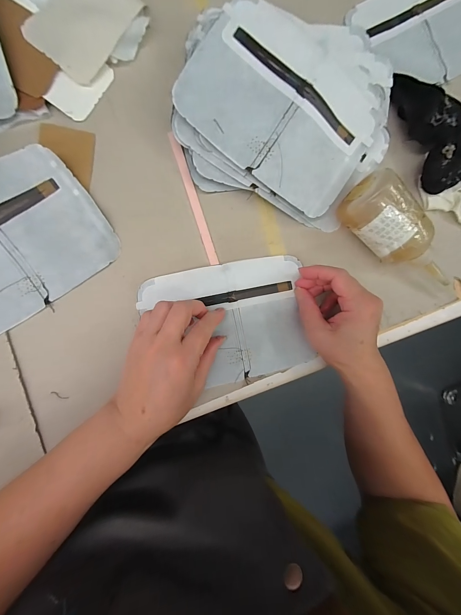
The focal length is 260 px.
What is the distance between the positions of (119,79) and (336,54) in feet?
0.745

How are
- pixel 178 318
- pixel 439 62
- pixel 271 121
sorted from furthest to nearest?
pixel 439 62, pixel 271 121, pixel 178 318

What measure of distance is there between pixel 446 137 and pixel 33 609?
0.572 m

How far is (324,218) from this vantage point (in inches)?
12.14

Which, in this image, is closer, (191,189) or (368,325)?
(368,325)

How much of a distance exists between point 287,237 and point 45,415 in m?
0.322

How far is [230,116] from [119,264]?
189mm

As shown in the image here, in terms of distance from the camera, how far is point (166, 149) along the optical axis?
28.5cm

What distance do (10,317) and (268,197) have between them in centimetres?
29.5

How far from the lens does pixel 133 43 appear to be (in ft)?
0.878

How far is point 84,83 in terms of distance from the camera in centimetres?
26.4

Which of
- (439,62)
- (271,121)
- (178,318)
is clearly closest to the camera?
(178,318)

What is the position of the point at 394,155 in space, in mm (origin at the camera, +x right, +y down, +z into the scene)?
(206, -191, 323)

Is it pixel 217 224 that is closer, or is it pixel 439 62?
pixel 217 224

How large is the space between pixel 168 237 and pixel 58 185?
0.383 ft

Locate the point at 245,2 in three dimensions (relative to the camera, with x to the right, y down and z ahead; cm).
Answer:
(1.4, -28.7, 24.2)

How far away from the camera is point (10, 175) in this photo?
24.3 centimetres

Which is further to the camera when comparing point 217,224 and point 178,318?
point 217,224

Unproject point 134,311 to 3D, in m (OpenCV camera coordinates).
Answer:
(-0.102, 0.004, 0.275)

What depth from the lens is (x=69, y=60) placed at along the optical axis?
0.839 feet

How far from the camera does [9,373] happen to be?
254mm

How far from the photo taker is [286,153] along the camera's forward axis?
269 millimetres

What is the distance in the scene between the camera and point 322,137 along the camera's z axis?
27.1 centimetres
